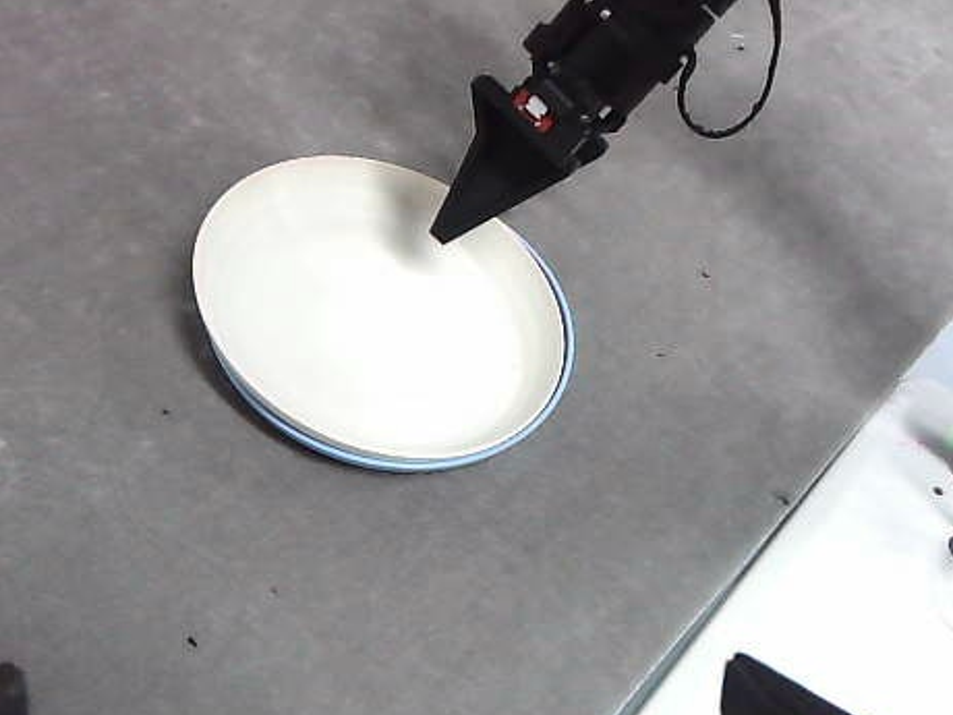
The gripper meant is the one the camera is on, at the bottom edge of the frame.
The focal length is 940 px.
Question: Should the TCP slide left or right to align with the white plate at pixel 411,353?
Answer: right

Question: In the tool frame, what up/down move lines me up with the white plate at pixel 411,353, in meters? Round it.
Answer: down: 0.05

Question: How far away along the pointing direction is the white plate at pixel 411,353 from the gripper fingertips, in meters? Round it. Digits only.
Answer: 0.39

